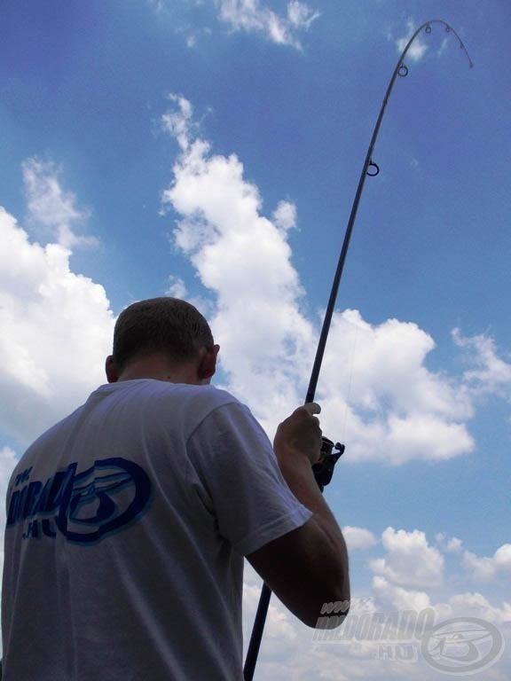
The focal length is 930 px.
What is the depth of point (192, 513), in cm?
139.2
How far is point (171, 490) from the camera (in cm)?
139.5
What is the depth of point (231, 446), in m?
1.411
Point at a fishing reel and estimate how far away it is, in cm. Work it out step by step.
Location: (326, 462)
Opposite edges: (319, 489), (333, 442)
Apparent size = √((333 - 319)² + (489 - 442)²) = 49 px
Real size ≈ 9.9 cm
Depth = focal length · real size / apparent size = 930 · 9.9 / 49 = 187.9 cm
